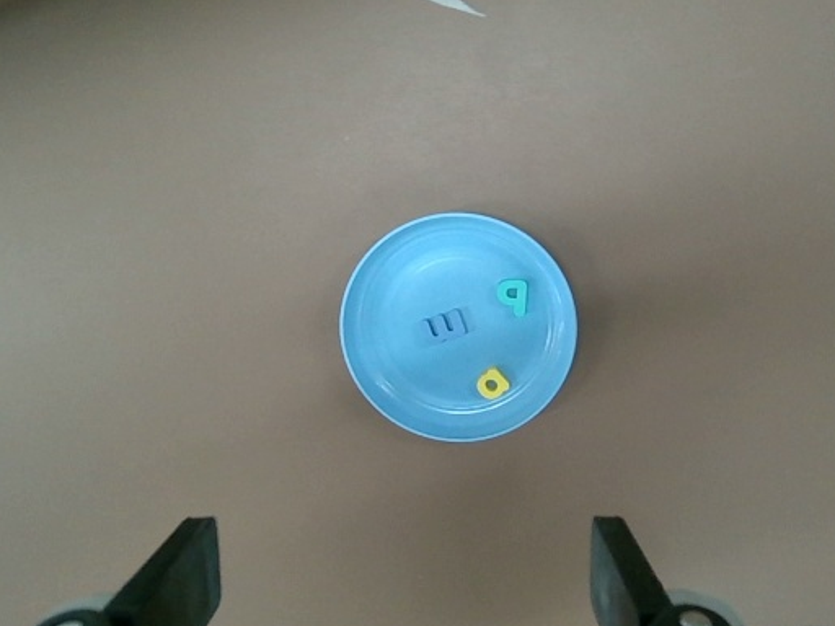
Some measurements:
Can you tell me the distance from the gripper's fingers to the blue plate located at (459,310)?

38.2 cm

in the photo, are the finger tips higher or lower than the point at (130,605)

higher

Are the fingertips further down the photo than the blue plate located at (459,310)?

yes

